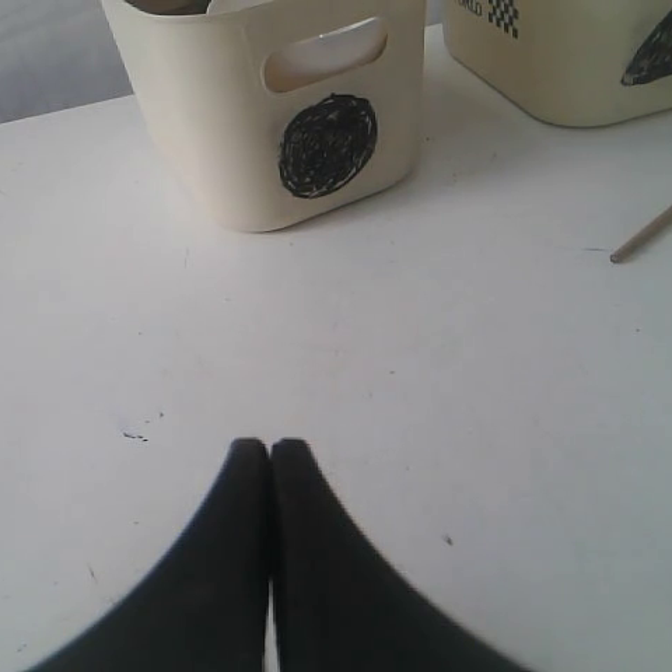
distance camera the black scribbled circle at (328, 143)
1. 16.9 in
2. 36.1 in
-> 1
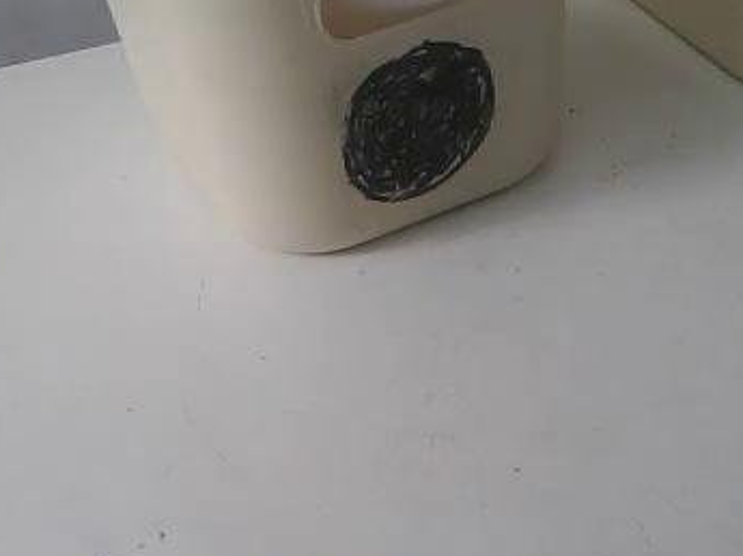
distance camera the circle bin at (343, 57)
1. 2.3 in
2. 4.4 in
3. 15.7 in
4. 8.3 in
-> 3
